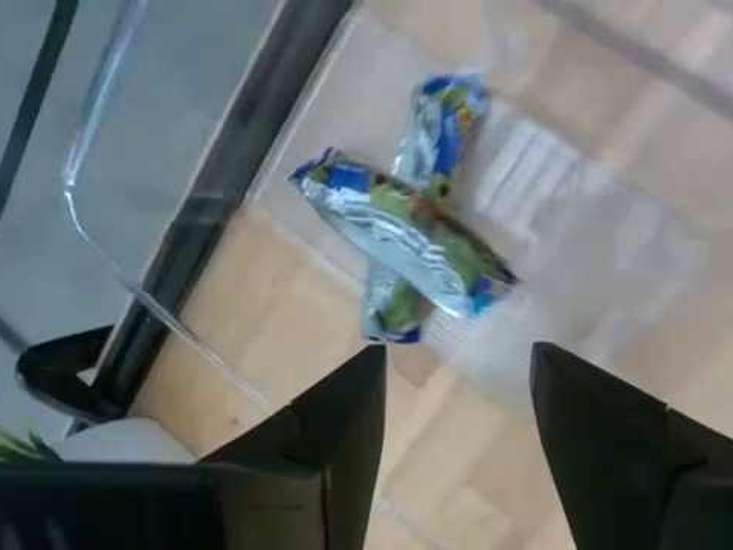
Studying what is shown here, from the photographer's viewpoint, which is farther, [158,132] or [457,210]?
[158,132]

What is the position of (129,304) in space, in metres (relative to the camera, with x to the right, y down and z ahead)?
(-0.141, 0.018, 0.302)

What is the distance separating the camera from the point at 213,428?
305 mm

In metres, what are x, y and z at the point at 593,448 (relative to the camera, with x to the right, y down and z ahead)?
(0.033, 0.025, 0.069)

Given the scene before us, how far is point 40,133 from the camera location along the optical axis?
1437mm

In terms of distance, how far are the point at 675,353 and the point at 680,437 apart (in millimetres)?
178

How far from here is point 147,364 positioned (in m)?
0.32

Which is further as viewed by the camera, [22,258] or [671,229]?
[22,258]

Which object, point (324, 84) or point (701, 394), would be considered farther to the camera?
point (324, 84)

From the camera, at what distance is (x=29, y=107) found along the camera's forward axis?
1.43 m

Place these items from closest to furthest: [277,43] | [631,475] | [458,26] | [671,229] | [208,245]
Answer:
1. [631,475]
2. [671,229]
3. [458,26]
4. [277,43]
5. [208,245]

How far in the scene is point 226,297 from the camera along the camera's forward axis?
0.29 metres

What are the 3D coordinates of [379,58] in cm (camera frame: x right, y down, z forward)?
(0.7, -10.6, 24.4)

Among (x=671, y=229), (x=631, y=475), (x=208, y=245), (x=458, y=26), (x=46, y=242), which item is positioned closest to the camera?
(x=631, y=475)

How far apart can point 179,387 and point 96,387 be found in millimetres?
53

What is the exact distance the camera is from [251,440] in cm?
6.4

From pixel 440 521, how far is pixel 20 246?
166.4 cm

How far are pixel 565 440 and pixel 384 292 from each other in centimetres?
15.5

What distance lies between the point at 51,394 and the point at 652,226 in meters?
0.33

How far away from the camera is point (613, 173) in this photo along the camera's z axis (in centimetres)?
21.2

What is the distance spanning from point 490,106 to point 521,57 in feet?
0.08

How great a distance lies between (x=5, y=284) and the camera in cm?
156.0

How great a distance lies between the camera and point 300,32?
25.1 centimetres
